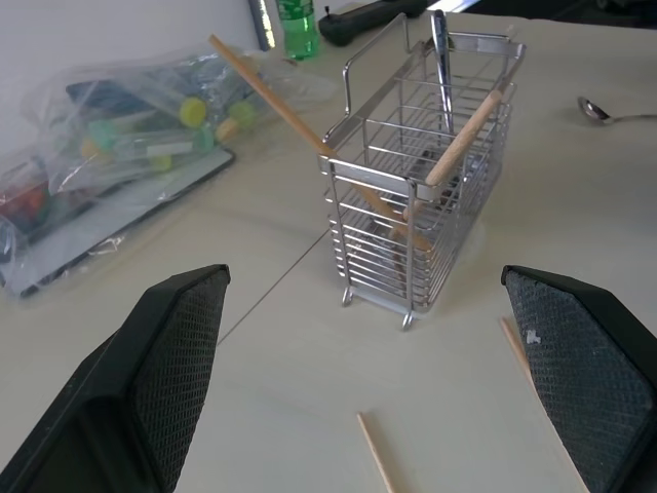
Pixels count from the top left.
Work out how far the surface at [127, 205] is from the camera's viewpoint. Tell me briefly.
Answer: In camera coordinates, the surface at [127, 205] has a depth of 471 mm.
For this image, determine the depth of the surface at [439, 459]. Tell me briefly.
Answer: The surface at [439, 459] has a depth from the camera of 251 mm.
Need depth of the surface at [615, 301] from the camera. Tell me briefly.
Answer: In camera coordinates, the surface at [615, 301] has a depth of 73 mm.
